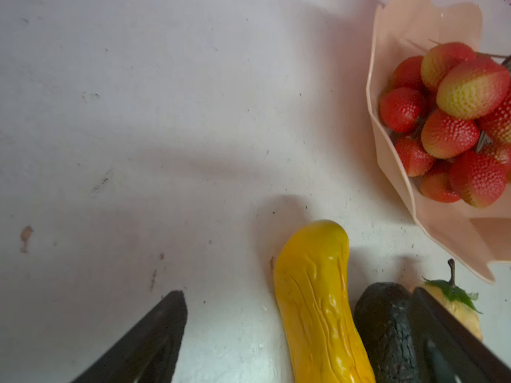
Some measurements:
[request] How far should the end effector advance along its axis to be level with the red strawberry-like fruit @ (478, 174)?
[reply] I'd say 0.091 m.
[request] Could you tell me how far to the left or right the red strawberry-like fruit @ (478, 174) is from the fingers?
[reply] Around 0.134 m right.
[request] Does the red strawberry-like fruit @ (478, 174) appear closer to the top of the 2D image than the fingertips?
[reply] Yes.
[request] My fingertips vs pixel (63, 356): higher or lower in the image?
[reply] The fingertips are higher in the image.
